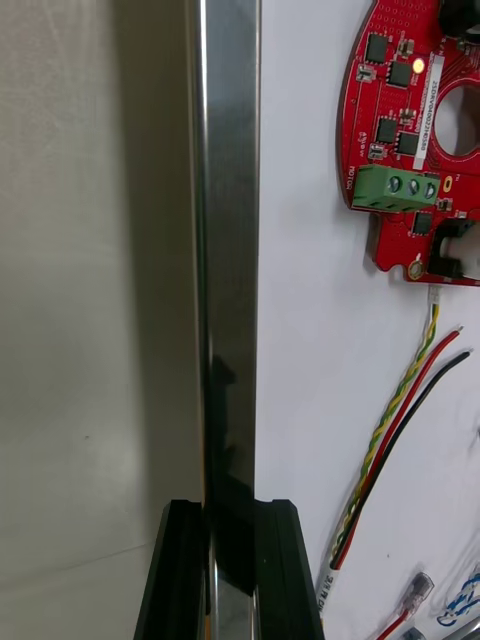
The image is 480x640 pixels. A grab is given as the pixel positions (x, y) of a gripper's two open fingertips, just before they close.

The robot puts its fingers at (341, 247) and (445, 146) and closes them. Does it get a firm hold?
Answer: No

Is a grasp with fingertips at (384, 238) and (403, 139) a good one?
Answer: Yes

